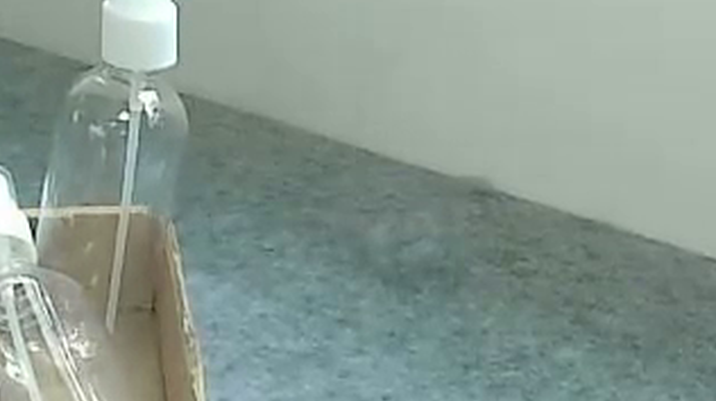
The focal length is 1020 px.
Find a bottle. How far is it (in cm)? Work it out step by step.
Pixel: (118, 143)
Endpoints: (64, 110), (186, 136)
Apparent size = √((186 - 64)² + (136 - 110)²) = 125 px
True size ≈ 3.9 cm
Depth = focal length × true size / apparent size = 1020 × 3.9 / 125 = 31.8 cm
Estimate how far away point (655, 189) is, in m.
0.46
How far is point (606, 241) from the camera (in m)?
0.46
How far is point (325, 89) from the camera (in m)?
0.54
